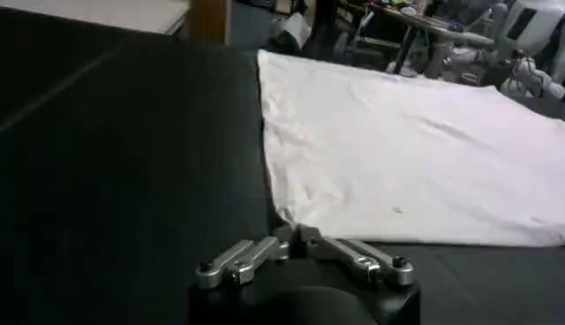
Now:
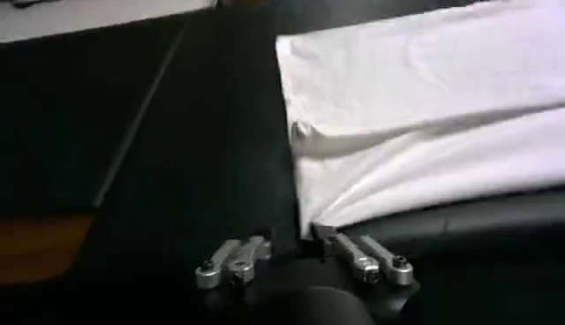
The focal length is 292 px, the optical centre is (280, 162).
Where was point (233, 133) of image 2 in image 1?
[146, 170]
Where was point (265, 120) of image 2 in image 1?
[191, 163]
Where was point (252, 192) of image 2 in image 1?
[149, 254]
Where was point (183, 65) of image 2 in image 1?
[107, 78]
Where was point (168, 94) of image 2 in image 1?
[73, 103]
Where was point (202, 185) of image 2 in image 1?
[76, 231]
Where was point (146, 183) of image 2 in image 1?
out of view
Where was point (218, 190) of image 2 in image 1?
[98, 243]
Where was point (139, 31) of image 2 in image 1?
[67, 29]
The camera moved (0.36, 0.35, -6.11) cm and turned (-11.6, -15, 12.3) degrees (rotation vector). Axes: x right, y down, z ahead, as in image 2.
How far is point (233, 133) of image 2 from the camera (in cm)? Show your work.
In image 1: (146, 170)
Lens distortion: small
Without the rotation = (146, 170) rotated by (11.6, 15, -12.3) degrees = (228, 131)
Parallax in x = 228 - 233 = -5 px, too small to triangulate
Depth by eye ~ 35.1 cm
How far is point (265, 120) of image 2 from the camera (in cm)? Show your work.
In image 1: (191, 163)
Lens distortion: small
Without the rotation = (191, 163) rotated by (11.6, 15, -12.3) degrees = (265, 115)
Parallax in y = 115 - 120 = -5 px, too small to triangulate
Depth by eye ~ 35.7 cm
